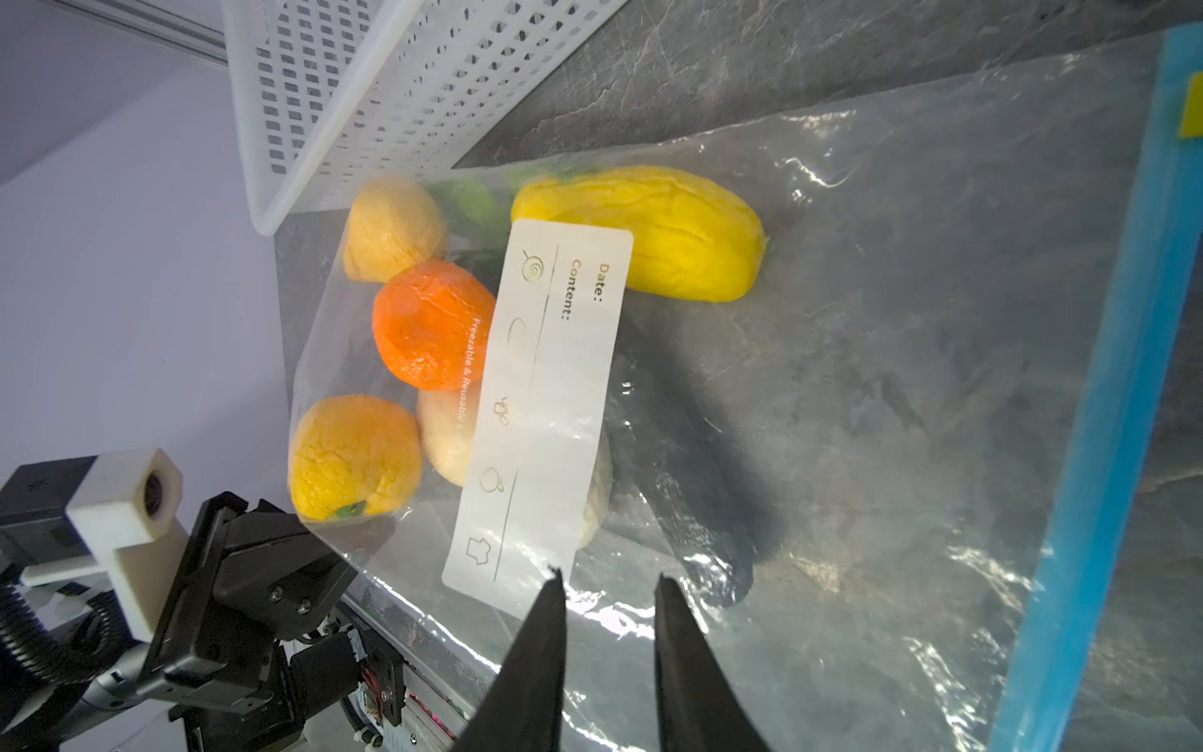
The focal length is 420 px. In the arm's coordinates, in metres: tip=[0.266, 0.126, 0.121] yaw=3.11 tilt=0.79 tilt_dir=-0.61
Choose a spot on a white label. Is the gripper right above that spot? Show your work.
White label: at (520, 521)
Where the gripper would land: (771, 473)
Offset right in the picture ≈ -0.059 m
Offset up in the picture ≈ -0.008 m
Picture right, in the arm's axes = (cos(yaw), sin(yaw)) = (cos(3.11), sin(3.11)) = (-1.000, 0.032)
Picture up, in the arm's axes = (-sin(yaw), cos(yaw)) = (-0.032, -1.000)
Move = offset right × picture right + offset up × picture up = -0.059 × (-1.000, 0.032) + (-0.008) × (-0.032, -1.000) = (0.059, 0.006) m
Target = tip + move = (0.266, 0.126) + (0.059, 0.006) = (0.325, 0.132) m
Length of the move = √(0.059² + 0.006²) = 0.059 m
Lined up (within 0.02 m)? 0.059 ≥ 0.02, so no
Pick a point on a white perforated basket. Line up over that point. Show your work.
White perforated basket: at (415, 89)
Where the gripper would land: (771, 473)
Offset right in the picture ≈ -0.142 m
Offset up in the picture ≈ 0.162 m
Picture right, in the arm's axes = (cos(yaw), sin(yaw)) = (cos(3.11), sin(3.11)) = (-1.000, 0.032)
Picture up, in the arm's axes = (-sin(yaw), cos(yaw)) = (-0.032, -1.000)
Move = offset right × picture right + offset up × picture up = -0.142 × (-1.000, 0.032) + 0.162 × (-0.032, -1.000) = (0.137, -0.167) m
Target = tip + move = (0.266, 0.126) + (0.137, -0.167) = (0.403, -0.041) m
Length of the move = √(0.137² + (-0.167)²) = 0.216 m
Lined up to begin with (within 0.02 m)? 0.216 ≥ 0.02, so no
